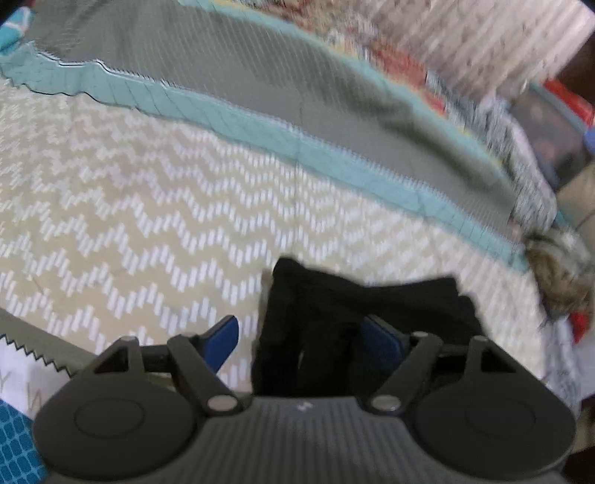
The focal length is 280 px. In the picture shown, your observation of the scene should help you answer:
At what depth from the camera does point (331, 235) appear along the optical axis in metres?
0.300

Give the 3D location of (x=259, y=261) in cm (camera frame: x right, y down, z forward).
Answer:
(-3.8, 0.4, 23.6)

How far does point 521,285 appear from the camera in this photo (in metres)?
0.495

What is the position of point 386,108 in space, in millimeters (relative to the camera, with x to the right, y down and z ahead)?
(167, -299, 491)

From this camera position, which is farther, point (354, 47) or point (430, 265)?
point (354, 47)

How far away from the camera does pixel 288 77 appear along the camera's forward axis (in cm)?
42.6

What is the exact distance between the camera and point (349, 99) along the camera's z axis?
0.471m

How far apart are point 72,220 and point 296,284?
0.612 ft

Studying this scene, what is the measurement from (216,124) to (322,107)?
0.746 ft

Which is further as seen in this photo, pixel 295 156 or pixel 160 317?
pixel 295 156

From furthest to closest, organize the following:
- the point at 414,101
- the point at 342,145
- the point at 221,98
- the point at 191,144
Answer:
the point at 414,101
the point at 342,145
the point at 221,98
the point at 191,144

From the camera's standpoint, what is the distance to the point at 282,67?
1.364 feet

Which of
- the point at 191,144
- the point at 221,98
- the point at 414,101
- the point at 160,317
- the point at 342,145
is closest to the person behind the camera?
the point at 160,317

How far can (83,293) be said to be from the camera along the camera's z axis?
0.473 ft

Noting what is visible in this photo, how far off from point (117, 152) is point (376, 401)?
29.1 centimetres

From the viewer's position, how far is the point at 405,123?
509 mm

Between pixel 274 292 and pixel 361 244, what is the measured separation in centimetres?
14.8

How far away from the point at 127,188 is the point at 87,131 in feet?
0.366

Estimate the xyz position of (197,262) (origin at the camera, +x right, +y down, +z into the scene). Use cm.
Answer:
(-8.3, 0.5, 20.6)

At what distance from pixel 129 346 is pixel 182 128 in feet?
0.913

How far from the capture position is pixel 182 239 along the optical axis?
20.9 cm

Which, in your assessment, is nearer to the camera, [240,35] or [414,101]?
[240,35]

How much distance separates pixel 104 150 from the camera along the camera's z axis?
8.26 inches
